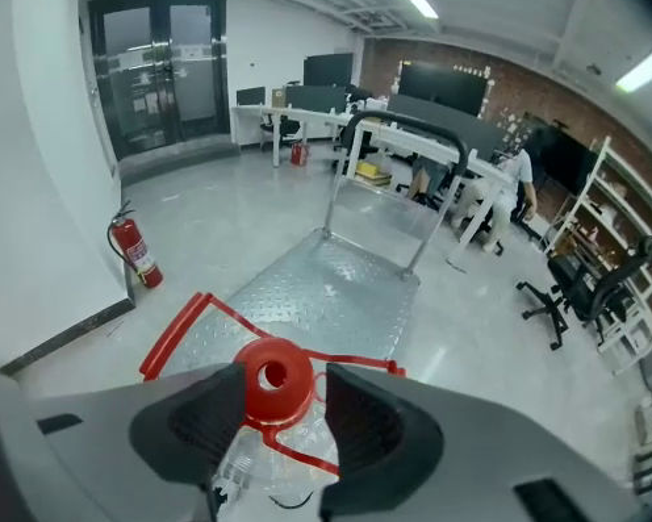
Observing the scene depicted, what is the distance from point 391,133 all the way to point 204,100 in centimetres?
264.6

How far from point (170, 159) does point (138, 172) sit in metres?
0.461

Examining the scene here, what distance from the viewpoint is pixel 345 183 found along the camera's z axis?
88.1 cm

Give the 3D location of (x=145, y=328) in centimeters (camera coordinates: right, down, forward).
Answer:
(-83.6, 31.7, 66.6)

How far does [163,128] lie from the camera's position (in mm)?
1865

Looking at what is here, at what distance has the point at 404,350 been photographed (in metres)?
0.893

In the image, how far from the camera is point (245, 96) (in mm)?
2074

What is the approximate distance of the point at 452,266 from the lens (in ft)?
4.861

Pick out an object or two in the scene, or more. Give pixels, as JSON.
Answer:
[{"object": "thin red carrying handle", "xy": [176, 329]}, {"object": "round red cap", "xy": [275, 381]}]

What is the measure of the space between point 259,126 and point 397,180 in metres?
2.365

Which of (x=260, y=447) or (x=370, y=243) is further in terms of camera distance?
(x=370, y=243)

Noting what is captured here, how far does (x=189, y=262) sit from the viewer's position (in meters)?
1.006

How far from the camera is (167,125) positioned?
188.3 cm

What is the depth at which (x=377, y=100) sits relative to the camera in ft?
4.306

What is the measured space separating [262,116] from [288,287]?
3198 mm

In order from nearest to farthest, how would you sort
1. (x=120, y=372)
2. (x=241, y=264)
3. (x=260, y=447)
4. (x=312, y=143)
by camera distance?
(x=260, y=447), (x=120, y=372), (x=241, y=264), (x=312, y=143)

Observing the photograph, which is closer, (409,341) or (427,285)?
(409,341)

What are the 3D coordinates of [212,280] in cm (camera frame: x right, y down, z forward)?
(-60.7, 10.5, 94.9)
